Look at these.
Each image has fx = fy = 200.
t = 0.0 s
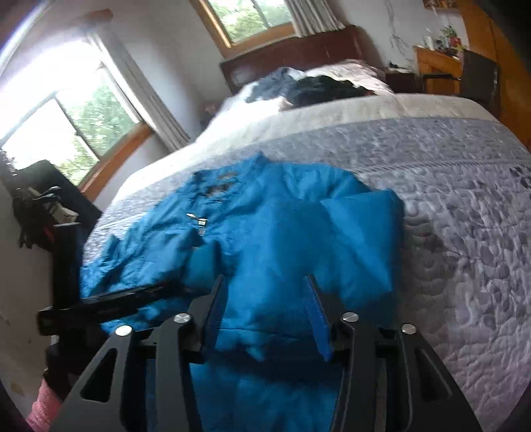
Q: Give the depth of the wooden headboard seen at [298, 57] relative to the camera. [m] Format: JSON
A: {"value_m": 1.774}
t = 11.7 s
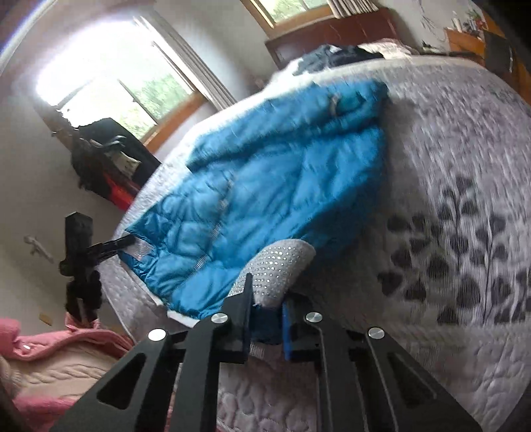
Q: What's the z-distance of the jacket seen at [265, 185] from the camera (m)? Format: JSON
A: {"value_m": 0.275}
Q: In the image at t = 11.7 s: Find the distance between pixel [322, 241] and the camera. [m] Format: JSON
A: {"value_m": 0.158}
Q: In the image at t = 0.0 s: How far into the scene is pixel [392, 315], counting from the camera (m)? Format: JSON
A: {"value_m": 0.120}
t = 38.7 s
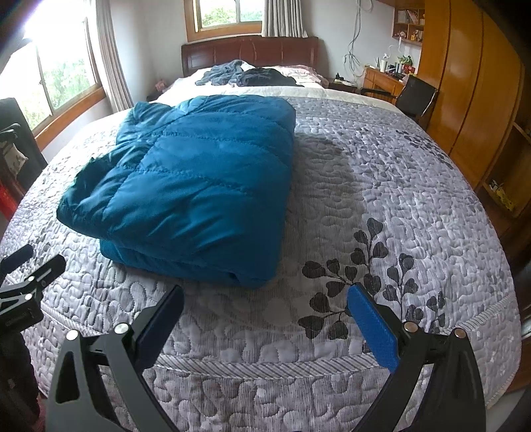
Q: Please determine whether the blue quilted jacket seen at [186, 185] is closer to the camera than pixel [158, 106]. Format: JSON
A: {"value": true}
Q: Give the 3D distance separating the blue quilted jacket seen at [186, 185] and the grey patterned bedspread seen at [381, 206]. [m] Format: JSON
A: {"value_m": 0.265}
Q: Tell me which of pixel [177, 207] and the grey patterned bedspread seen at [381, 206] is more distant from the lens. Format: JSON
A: {"value": "grey patterned bedspread seen at [381, 206]"}
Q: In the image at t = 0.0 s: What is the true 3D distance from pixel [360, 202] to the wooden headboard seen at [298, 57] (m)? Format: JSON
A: {"value_m": 2.566}
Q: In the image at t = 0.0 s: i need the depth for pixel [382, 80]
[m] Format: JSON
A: {"value_m": 1.370}
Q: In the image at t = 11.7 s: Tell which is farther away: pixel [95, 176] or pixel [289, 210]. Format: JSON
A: {"value": "pixel [95, 176]"}
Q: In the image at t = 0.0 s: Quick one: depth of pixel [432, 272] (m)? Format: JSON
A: {"value_m": 0.143}
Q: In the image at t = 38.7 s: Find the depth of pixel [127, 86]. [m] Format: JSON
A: {"value_m": 1.538}
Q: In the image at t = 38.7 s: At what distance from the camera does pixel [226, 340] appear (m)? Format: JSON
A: {"value_m": 0.172}
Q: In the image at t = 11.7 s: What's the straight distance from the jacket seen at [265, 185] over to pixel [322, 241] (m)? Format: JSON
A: {"value_m": 0.142}
